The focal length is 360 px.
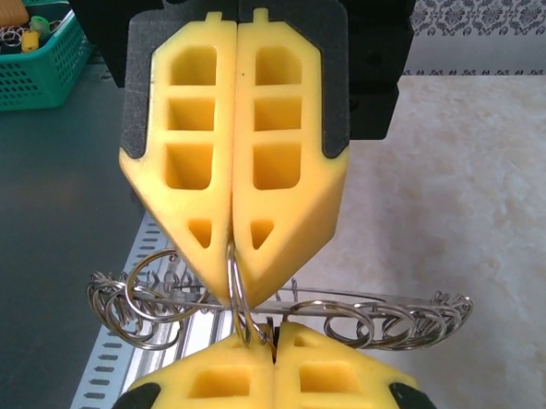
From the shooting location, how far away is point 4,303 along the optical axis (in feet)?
1.226

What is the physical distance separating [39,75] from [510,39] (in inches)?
30.29

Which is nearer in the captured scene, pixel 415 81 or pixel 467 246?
pixel 467 246

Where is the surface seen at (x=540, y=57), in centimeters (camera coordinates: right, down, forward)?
(47.7, -26.3, 64.0)

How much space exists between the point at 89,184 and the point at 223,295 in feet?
1.537

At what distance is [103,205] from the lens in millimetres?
454

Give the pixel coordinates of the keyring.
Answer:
(367,306)

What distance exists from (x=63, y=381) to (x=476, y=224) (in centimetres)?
44.8

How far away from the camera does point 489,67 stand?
26.02 inches

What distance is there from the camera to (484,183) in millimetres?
445

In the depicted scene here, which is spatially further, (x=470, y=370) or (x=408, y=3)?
(x=470, y=370)

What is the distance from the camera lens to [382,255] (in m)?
0.387

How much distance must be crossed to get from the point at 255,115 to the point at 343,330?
29.9 cm

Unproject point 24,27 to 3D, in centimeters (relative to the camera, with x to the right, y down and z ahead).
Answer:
(-42.3, -30.2, 61.4)

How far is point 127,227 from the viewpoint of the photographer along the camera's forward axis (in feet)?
1.411

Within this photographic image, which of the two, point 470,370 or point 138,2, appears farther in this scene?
point 470,370

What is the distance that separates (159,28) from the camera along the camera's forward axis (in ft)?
0.282

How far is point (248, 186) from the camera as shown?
77 mm
